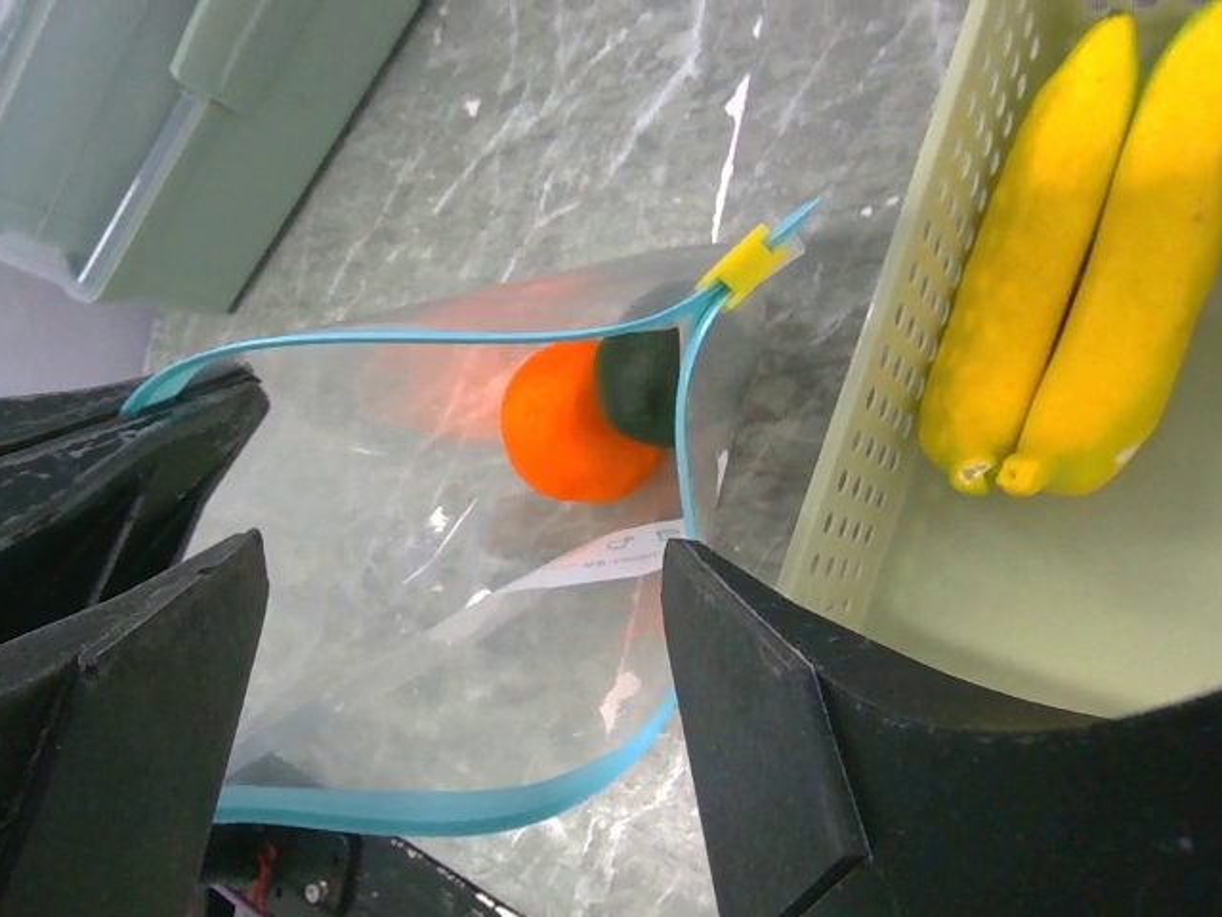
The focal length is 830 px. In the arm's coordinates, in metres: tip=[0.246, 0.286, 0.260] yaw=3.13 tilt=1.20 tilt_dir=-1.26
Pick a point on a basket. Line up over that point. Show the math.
Basket: at (1096, 602)
Spot straight below the gripper: (864, 599)
Error right in the picture ≈ 0.077 m
Error up in the picture ≈ -0.003 m
Picture right, in the arm's axes = (cos(yaw), sin(yaw)) = (cos(3.13), sin(3.13)) = (-1.000, 0.012)
Picture up, in the arm's axes = (-sin(yaw), cos(yaw)) = (-0.012, -1.000)
Move = error right × picture right + error up × picture up = 0.077 × (-1.000, 0.012) + (-0.003) × (-0.012, -1.000) = (-0.077, 0.004) m
Goal = tip + move = (0.246, 0.286) + (-0.077, 0.004) = (0.169, 0.290) m
Distance to move = √((-0.077)² + 0.004²) = 0.077 m
Lined up to begin with (within 0.02 m)? 0.077 ≥ 0.02, so no
